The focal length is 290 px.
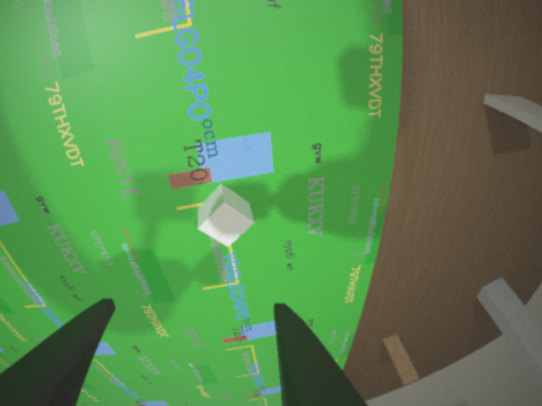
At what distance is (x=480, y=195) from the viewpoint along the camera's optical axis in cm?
160.4

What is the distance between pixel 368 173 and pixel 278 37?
6.11 inches

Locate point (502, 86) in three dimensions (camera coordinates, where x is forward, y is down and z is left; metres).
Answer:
(1.192, -0.643, -1.292)

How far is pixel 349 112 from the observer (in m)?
0.241

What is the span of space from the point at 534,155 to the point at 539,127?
3.205 feet

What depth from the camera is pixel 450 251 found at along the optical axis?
72.71 inches

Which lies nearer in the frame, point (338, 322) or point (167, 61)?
point (167, 61)

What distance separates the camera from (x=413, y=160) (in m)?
1.331

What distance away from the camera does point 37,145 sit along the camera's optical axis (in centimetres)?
19.3

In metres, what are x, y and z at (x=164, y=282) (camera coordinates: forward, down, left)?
(0.305, 0.089, 0.118)

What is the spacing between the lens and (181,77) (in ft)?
0.649

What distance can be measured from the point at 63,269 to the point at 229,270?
19.3 cm

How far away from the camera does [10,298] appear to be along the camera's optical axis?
27.4 cm

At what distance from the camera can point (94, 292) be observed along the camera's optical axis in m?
0.294

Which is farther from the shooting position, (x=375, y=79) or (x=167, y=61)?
(x=375, y=79)

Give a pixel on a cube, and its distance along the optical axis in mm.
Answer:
(224,216), 232 mm

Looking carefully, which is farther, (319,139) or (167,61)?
(319,139)

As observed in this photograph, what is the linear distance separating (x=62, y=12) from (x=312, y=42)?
0.635 feet
